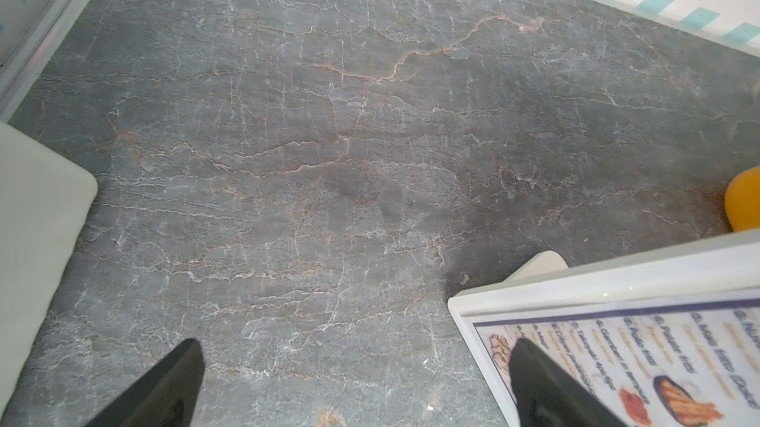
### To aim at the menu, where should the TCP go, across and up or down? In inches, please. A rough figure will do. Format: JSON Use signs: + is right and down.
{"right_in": 5, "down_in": 1}

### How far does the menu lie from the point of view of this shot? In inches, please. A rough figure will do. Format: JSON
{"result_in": 5}

